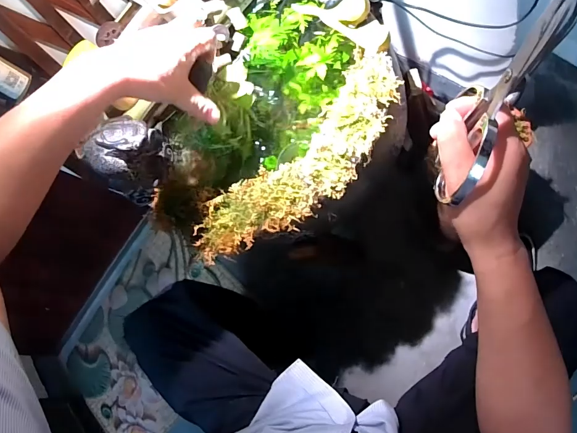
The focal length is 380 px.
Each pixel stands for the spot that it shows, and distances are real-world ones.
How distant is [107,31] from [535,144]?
909 mm

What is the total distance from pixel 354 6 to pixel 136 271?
1.050m

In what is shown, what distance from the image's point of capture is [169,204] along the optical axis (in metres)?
0.453

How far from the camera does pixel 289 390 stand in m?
0.522

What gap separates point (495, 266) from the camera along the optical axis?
0.258 meters

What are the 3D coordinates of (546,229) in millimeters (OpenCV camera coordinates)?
(575, 50, 708)

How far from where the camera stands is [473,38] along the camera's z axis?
21.24 inches

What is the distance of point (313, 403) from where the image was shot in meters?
0.477

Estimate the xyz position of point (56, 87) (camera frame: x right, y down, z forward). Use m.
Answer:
(-0.184, -0.098, 0.248)

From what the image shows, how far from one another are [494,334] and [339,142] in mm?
240

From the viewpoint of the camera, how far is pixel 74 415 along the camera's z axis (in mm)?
1114

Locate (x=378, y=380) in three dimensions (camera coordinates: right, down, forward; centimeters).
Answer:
(21.0, 38.2, 80.3)

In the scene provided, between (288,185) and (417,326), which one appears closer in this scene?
(288,185)

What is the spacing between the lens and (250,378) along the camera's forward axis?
0.528 m

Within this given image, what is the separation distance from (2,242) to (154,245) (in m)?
0.951

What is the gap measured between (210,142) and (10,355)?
1.116 feet

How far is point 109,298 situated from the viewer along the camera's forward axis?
1.202 m

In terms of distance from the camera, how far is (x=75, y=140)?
0.262 metres

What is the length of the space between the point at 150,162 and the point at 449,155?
1.266ft
